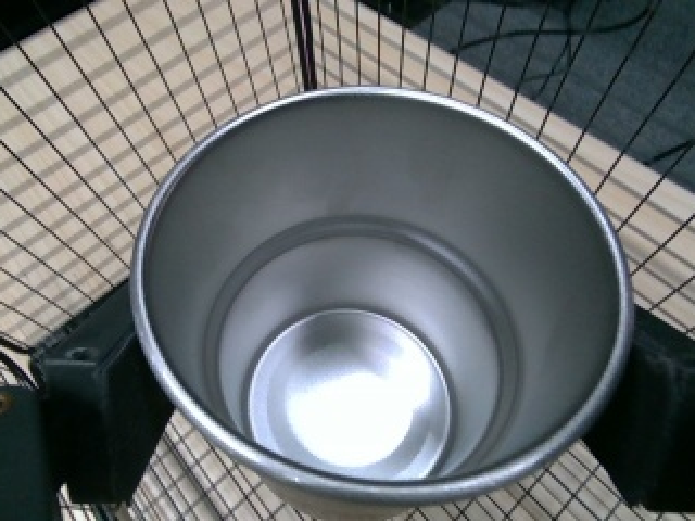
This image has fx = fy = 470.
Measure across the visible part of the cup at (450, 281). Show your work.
Actual size ≈ 6.7 cm
Edges: (143, 349), (618, 244)
Size in pixels = √((618 - 143)² + (349 - 244)²) = 486 px
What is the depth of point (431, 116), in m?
0.086
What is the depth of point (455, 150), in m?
0.089
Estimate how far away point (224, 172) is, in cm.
8.5
